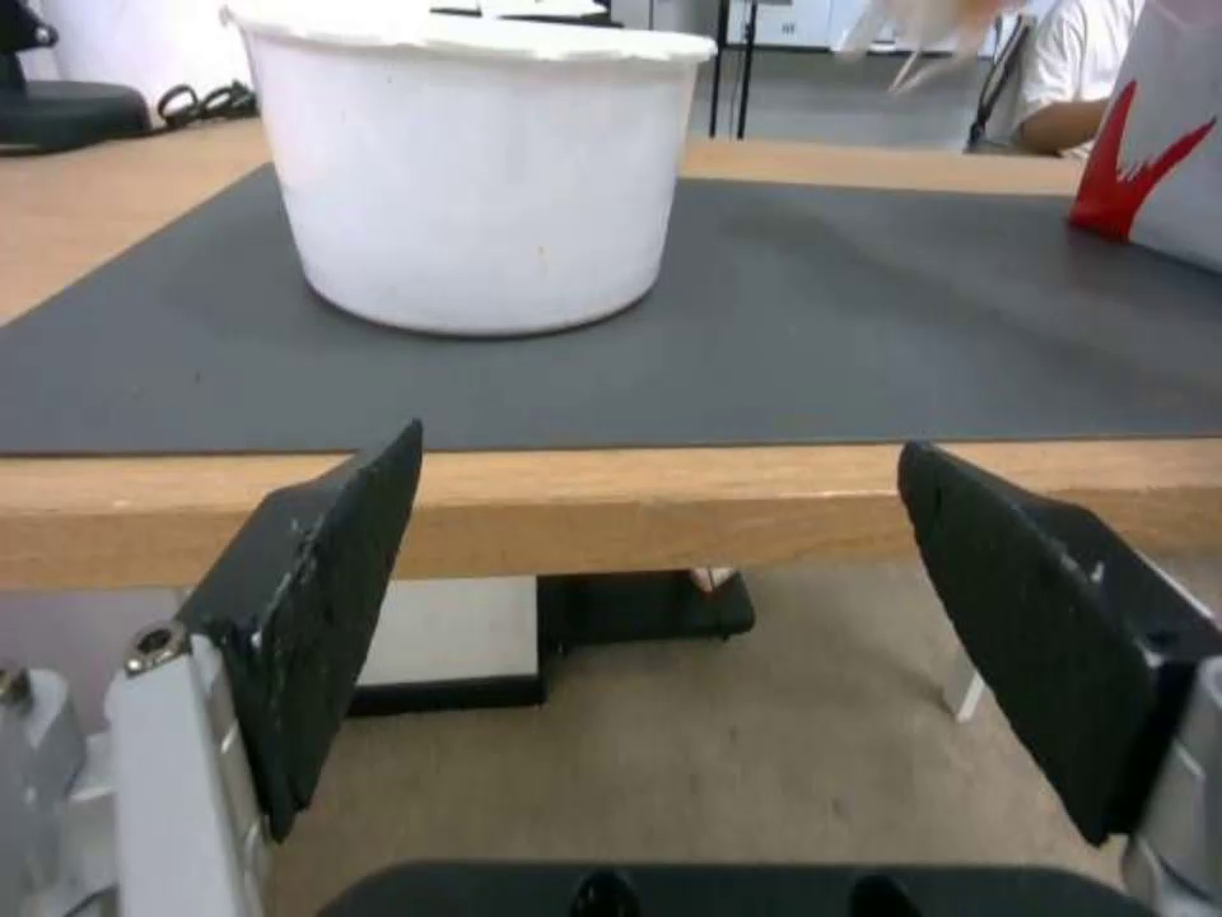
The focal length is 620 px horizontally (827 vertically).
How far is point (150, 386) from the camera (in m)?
0.238
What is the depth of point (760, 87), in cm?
291.8
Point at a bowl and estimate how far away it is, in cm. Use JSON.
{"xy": [471, 164], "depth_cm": 24.3}
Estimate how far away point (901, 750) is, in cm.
115.8
